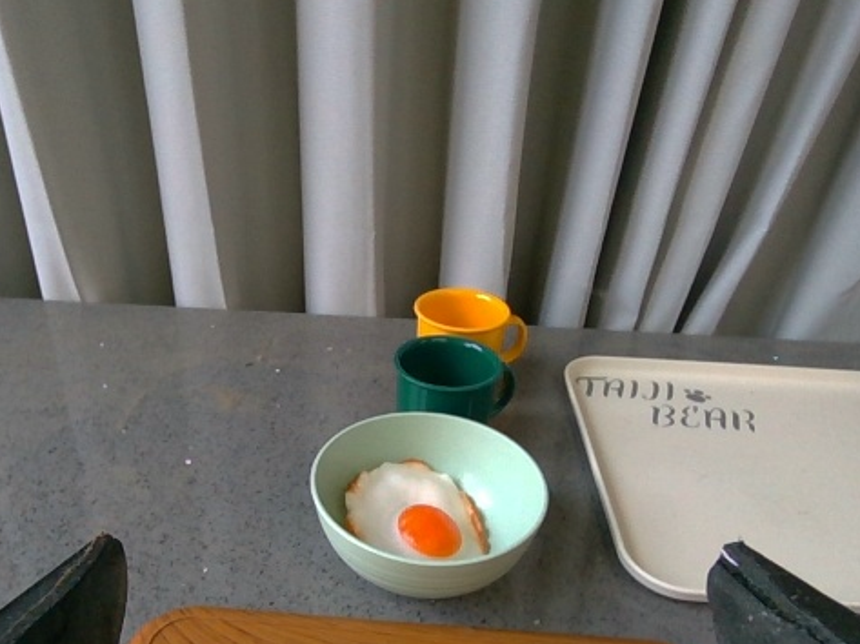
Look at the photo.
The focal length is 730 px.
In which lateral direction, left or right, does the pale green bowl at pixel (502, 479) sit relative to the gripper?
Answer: right
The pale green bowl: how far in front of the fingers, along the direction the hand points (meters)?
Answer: 0.275
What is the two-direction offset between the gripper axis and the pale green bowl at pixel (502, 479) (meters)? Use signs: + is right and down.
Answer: (0.084, 0.182)
